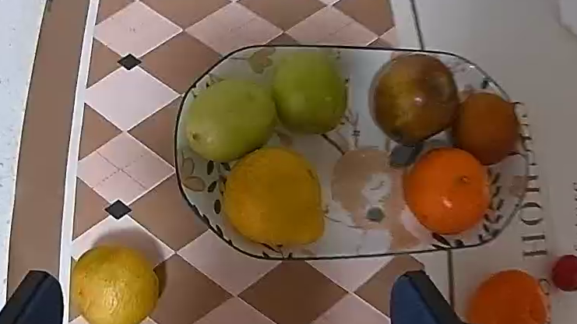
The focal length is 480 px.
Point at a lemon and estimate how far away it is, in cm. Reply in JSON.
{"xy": [114, 283], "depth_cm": 27.6}
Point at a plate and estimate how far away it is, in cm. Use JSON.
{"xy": [369, 220], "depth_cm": 33.0}
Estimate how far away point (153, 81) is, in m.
0.373
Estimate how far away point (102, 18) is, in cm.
39.0
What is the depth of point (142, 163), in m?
0.351
